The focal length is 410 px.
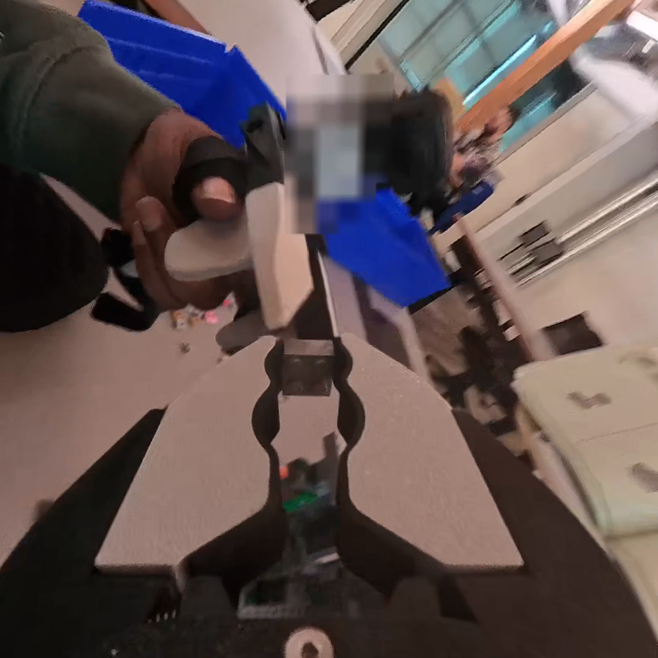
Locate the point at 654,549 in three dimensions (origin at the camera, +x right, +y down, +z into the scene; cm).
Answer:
(27.8, 19.3, 34.8)

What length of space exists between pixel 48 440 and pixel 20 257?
12.2 centimetres

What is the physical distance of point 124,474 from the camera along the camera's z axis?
7.4cm

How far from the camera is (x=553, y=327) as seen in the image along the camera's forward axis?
2669 mm

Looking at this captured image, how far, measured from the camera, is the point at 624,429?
408 mm

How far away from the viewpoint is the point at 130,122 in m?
0.211

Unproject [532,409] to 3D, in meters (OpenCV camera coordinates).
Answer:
(0.217, 0.092, 0.444)

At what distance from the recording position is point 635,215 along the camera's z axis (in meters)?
4.758

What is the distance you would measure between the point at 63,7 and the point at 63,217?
36.6 centimetres

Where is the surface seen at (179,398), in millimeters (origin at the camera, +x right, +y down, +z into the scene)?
(-36, 18, 95)

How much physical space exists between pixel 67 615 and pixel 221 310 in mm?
377

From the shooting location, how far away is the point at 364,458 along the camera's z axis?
8.0 cm

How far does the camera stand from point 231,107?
606mm

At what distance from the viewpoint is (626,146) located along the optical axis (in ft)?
15.590

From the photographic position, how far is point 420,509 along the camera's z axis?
0.229 ft
